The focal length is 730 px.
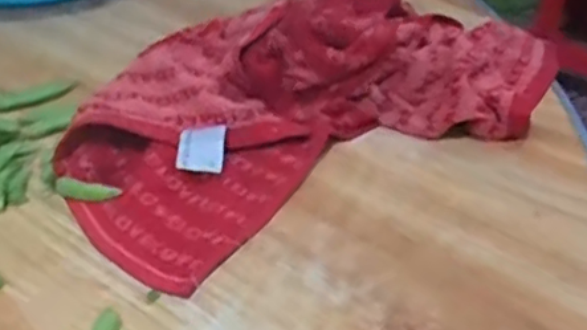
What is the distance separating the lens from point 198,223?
44.1 centimetres

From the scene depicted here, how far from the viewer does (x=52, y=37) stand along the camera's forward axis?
2.155 feet

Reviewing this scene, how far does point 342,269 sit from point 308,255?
0.080ft

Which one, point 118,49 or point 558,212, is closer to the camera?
point 558,212

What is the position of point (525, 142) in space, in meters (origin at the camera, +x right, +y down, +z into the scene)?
(0.150, -0.015, 0.468)

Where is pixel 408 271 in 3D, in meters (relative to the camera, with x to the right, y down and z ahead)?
(0.063, 0.058, 0.400)

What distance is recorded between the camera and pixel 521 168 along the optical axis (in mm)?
452

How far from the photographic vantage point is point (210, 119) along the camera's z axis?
495 mm

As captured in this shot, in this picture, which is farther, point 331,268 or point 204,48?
point 204,48

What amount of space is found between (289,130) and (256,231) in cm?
8.4

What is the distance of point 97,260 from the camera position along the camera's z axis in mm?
438

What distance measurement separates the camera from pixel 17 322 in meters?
0.411

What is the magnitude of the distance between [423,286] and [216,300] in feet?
0.370

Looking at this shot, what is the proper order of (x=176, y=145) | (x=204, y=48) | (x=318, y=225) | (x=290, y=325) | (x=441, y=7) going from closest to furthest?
(x=290, y=325)
(x=318, y=225)
(x=176, y=145)
(x=204, y=48)
(x=441, y=7)

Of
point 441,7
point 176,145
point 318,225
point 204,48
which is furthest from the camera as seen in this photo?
point 441,7

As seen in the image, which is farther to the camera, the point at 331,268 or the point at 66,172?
the point at 66,172

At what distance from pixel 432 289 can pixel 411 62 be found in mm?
165

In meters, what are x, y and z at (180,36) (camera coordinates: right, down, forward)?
(-0.082, -0.093, 0.540)

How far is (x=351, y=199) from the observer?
448 millimetres

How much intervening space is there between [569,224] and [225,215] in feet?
0.659

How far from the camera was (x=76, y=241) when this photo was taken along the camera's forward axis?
453 mm

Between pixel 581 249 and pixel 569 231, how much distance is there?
0.018 metres

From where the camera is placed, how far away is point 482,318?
1.215 ft
